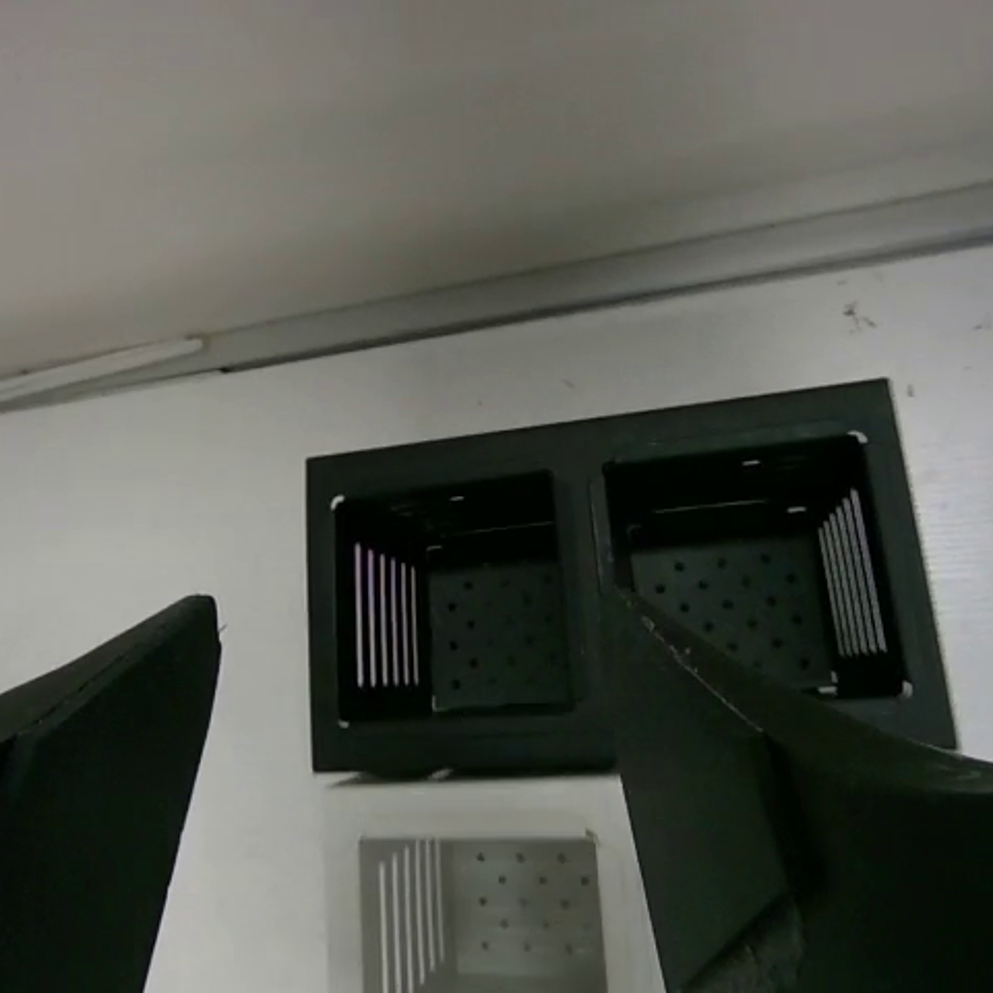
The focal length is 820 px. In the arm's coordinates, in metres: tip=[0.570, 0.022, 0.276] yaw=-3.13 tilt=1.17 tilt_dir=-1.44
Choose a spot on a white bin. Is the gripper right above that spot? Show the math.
White bin: pixel (466, 884)
Spot straight below the gripper: (564, 678)
Offset right in the picture ≈ -0.047 m
Offset up in the picture ≈ -0.084 m
Picture right, in the arm's axes = (cos(yaw), sin(yaw)) = (cos(-3.13), sin(-3.13)) = (-1.000, -0.012)
Picture up, in the arm's axes = (-sin(yaw), cos(yaw)) = (0.012, -1.000)
Move = offset right × picture right + offset up × picture up = -0.047 × (-1.000, -0.012) + (-0.084) × (0.012, -1.000) = (0.046, 0.085) m
Goal = tip + move = (0.570, 0.022) + (0.046, 0.085) = (0.616, 0.107) m
Length of the move = √(0.046² + 0.085²) = 0.097 m
Lined up (within 0.02 m)? 0.097 ≥ 0.02, so no
